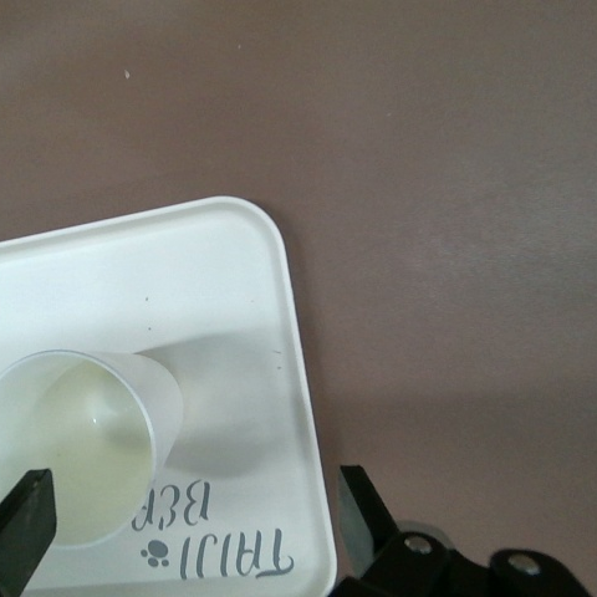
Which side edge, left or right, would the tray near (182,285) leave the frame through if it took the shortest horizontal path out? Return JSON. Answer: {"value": "left"}
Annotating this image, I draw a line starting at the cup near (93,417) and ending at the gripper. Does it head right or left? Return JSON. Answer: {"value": "right"}
